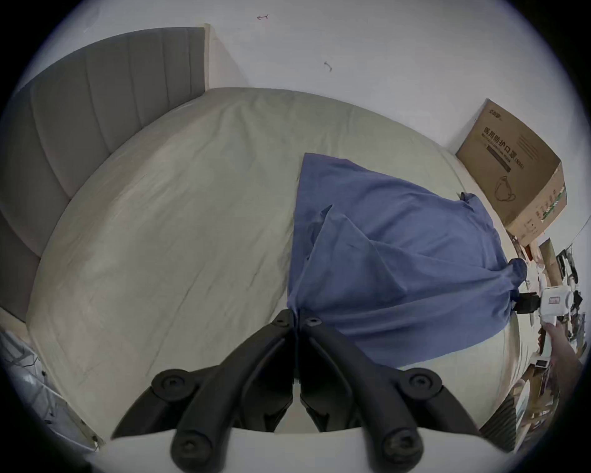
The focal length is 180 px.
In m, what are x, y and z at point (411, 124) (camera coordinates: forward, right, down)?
(0.712, 0.637, -0.613)

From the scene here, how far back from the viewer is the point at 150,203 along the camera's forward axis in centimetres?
20.1

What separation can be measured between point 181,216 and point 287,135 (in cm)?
27.7

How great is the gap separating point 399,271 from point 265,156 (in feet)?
0.899

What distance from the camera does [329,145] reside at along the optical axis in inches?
13.78

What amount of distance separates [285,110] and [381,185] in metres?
0.385

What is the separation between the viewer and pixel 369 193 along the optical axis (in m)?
0.261

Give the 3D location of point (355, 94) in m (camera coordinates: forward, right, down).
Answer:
(0.654, 0.293, -0.696)

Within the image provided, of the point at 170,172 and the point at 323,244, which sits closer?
the point at 323,244

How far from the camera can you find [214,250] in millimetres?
182

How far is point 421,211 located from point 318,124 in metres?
0.342

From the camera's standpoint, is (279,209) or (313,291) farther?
(279,209)

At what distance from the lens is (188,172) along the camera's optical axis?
244 millimetres

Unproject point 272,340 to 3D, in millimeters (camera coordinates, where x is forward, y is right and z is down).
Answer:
(72, -10, 47)

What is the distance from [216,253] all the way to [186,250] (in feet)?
0.121

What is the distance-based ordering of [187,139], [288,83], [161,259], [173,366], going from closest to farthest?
[173,366]
[161,259]
[187,139]
[288,83]

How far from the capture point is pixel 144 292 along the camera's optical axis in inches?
5.51

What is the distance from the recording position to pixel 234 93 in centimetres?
56.4

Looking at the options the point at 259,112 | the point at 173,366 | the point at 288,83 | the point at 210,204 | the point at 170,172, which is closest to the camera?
the point at 173,366

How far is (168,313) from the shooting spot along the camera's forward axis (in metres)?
0.137

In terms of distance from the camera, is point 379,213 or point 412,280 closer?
point 412,280

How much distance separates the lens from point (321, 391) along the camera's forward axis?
0.065 meters

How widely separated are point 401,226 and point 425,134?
3.152ft
